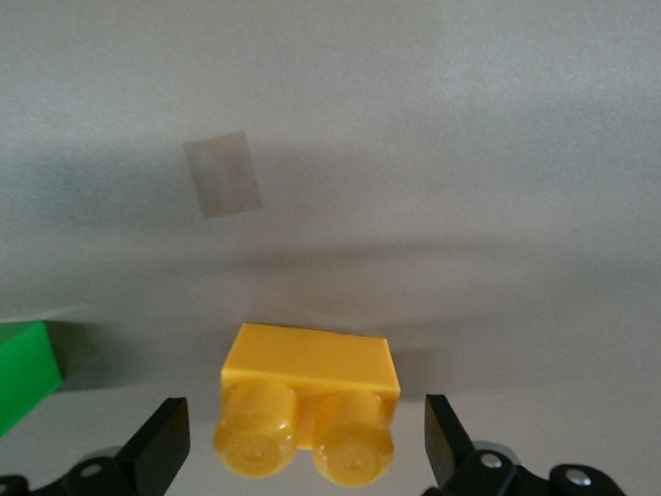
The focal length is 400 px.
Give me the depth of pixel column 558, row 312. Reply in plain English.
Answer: The distance from the camera to pixel column 558, row 312 comes out to 17.5 centimeters.
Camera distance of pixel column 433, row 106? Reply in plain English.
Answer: Pixel column 433, row 106 has a depth from the camera of 15.1 centimeters.
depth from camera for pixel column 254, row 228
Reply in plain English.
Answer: Looking through the camera, pixel column 254, row 228 is about 16.2 centimeters away.
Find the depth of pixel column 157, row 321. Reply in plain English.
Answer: The photo places pixel column 157, row 321 at a depth of 17.3 centimeters.
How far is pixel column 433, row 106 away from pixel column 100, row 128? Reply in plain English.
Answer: The 3D distance between pixel column 433, row 106 and pixel column 100, row 128 comes to 12.6 centimeters.
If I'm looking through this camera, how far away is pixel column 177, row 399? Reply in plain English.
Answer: Pixel column 177, row 399 is at a depth of 14.6 centimeters.
